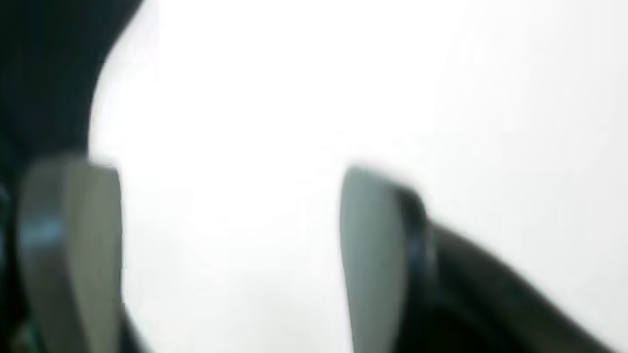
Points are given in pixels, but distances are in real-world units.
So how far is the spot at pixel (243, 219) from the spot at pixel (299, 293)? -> The Euclidean distance from the spot at pixel (243, 219) to the spot at pixel (299, 293) measures 4.1 cm.
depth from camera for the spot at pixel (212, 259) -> As far as I can tell, the spot at pixel (212, 259) is 21.2 cm from the camera.
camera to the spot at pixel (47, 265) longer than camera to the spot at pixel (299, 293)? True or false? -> false
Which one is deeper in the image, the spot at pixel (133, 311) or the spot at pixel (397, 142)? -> Of the spot at pixel (397, 142) and the spot at pixel (133, 311), the one sitting further away is the spot at pixel (397, 142).
